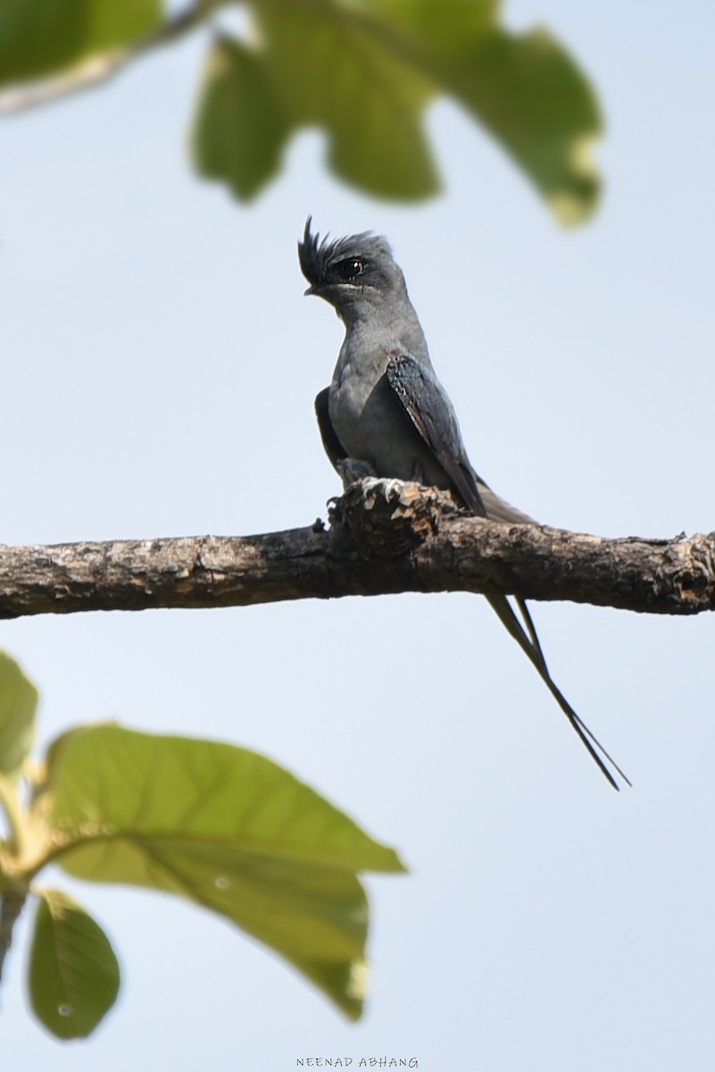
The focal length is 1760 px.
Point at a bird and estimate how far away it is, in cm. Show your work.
Position in the image: (404, 414)
Edge pixels: (306, 221), (614, 787)
Apparent span = √((614 − 306)² + (787 − 221)²) = 644 px
Actual span ≈ 25.3 cm
Distance from the camera = focal length × actual span ÷ apparent span = 1760 × 25.3 ÷ 644 = 69.1 cm
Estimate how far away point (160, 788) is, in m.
0.345
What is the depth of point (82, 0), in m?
0.292
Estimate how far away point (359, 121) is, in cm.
30.4
